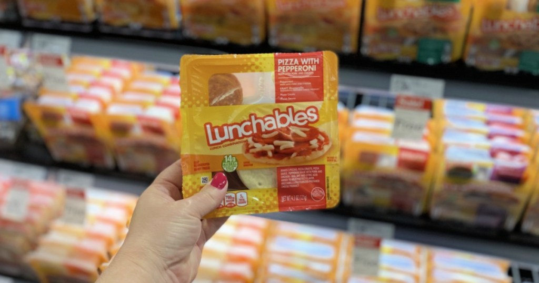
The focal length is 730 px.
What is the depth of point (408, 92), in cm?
94.1
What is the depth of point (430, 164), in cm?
104.6
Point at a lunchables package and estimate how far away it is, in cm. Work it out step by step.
Location: (262, 129)
Edges: (183, 57), (337, 202)
Span in pixels = sqrt((337 - 183)**2 + (202 - 57)**2) = 212 px
Real span ~ 22.5 cm
Depth = focal length * real span / span in pixels = 730 * 22.5 / 212 = 77.5 cm
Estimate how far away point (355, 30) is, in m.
0.98
